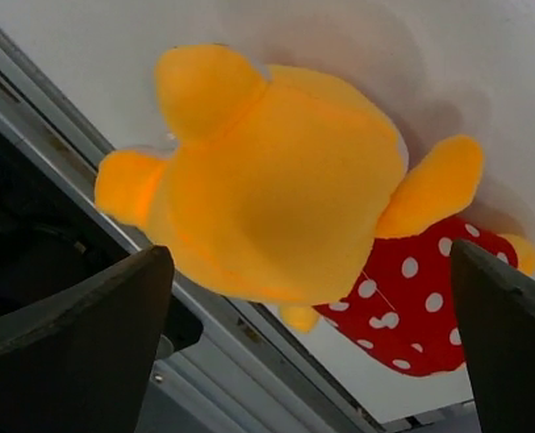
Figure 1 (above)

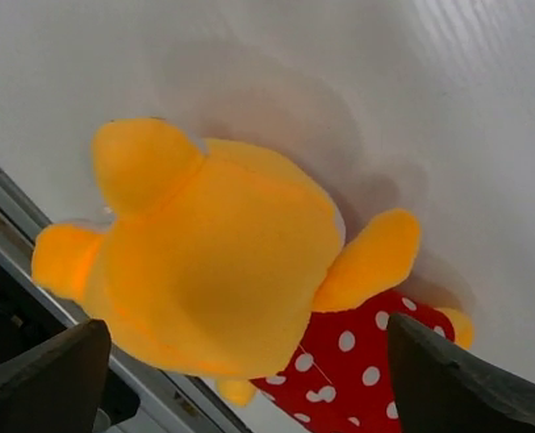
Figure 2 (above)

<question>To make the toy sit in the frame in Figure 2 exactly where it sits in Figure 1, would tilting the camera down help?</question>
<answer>yes</answer>
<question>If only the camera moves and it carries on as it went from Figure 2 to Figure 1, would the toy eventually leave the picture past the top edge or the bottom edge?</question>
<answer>the top edge</answer>
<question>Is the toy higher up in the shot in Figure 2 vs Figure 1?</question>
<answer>no</answer>
